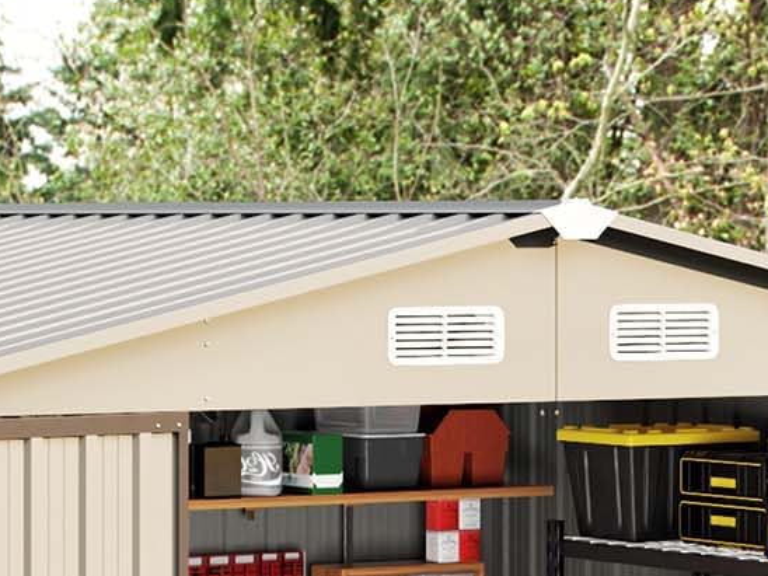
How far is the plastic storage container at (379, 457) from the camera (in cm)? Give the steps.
Edge pixels: (344, 460), (422, 460)
Actual size: about 26.6 cm
Size in the image = 422 - 344 = 78 px
Focal length: about 3230 px
Depth = focal length * actual size / size in the image = 3230 * 26.6 / 78 = 1101.5 cm
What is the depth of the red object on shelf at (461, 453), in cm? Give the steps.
Edge pixels: (424, 448), (509, 448)
Actual size: about 29.0 cm
Size in the image = 509 - 424 = 85 px
Depth = focal length * actual size / size in the image = 3230 * 29.0 / 85 = 1102.0 cm
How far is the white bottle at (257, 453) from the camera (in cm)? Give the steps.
Edge pixels: (259, 409), (261, 496)
Actual size: about 28.7 cm
Size in the image = sqrt((261 - 259)^2 + (496 - 409)^2) = 87 px
Depth = focal length * actual size / size in the image = 3230 * 28.7 / 87 = 1065.5 cm
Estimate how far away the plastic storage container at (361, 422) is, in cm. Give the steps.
Edge pixels: (314, 422), (420, 419)
Actual size: about 36.0 cm
Size in the image = sqrt((420 - 314)^2 + (422 - 419)^2) = 106 px
Depth = focal length * actual size / size in the image = 3230 * 36.0 / 106 = 1097.0 cm
